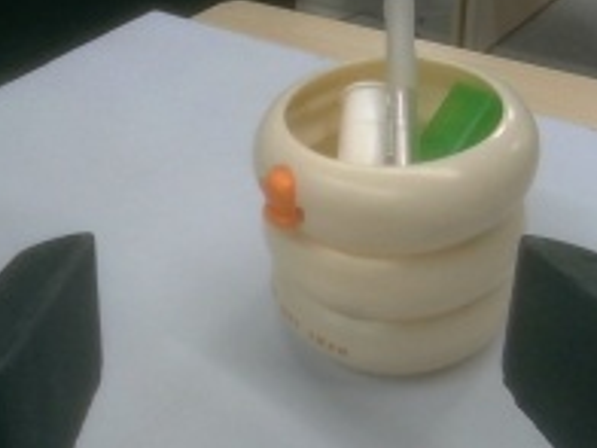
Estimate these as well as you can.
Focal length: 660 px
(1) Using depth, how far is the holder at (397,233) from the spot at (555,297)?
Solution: approx 123 mm
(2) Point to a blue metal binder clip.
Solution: This image doesn't seem to have a blue metal binder clip in it.
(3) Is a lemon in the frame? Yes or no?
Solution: no
